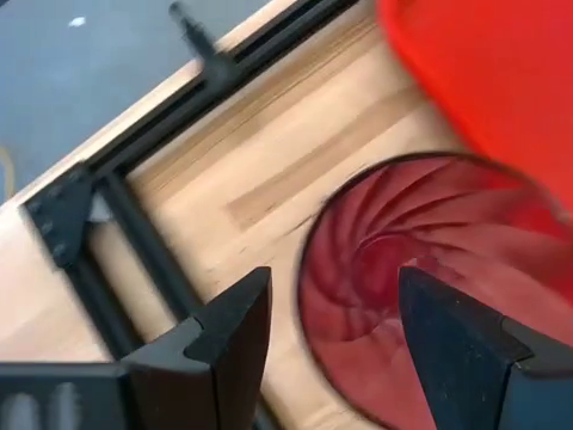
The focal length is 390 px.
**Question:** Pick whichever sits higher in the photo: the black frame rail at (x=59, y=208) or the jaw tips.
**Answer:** the black frame rail at (x=59, y=208)

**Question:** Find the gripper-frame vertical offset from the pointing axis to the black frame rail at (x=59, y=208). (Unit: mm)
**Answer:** down by 37 millimetres

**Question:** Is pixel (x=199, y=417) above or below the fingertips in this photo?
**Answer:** below

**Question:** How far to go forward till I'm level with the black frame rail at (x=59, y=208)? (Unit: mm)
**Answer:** approx. 180 millimetres

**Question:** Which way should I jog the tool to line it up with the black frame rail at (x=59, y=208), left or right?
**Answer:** left

